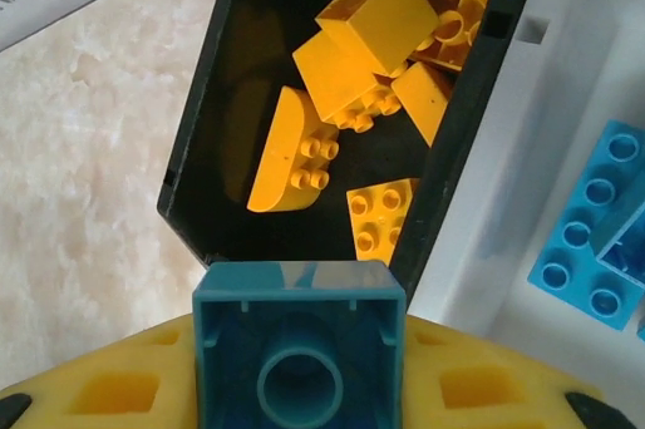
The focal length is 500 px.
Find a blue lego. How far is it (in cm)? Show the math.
Location: (299, 340)
Edge pixels: (197, 355), (402, 355)
Span in pixels = 402 − 197 = 205 px
True span ≈ 3.1 cm
Depth = focal length × true span / span in pixels = 500 × 3.1 / 205 = 7.6 cm
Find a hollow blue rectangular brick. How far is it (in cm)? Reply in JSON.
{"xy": [641, 237], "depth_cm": 14.2}
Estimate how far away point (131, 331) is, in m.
0.356
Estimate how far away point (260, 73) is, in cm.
22.8
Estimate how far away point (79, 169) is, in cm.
41.4
